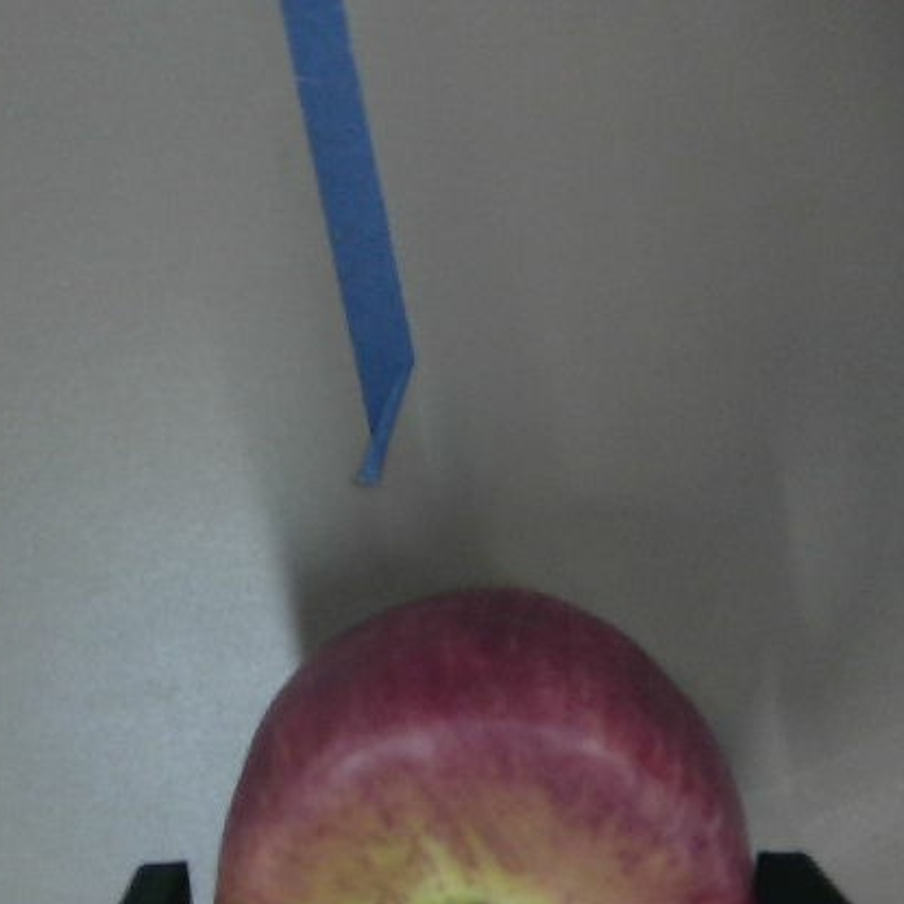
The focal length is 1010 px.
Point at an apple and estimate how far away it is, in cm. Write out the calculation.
Pixel: (486, 848)
Edge pixels: (229, 816), (741, 816)
Span in pixels = 741 - 229 = 512 px
True span ≈ 6.3 cm
Depth = focal length * true span / span in pixels = 1010 * 6.3 / 512 = 12.4 cm
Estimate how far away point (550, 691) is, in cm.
12.2
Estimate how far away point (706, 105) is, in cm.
15.7
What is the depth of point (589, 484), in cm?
17.0
